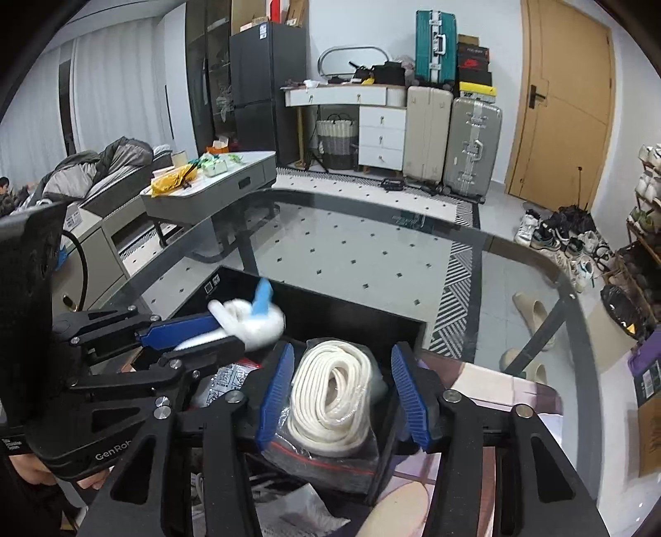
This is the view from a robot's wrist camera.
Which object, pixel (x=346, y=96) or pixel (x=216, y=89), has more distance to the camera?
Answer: Pixel (x=216, y=89)
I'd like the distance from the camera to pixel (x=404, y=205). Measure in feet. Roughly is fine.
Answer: ~5 ft
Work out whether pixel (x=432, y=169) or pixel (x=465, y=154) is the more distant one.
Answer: Pixel (x=432, y=169)
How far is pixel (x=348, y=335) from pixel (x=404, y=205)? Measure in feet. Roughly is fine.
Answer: ~5 ft
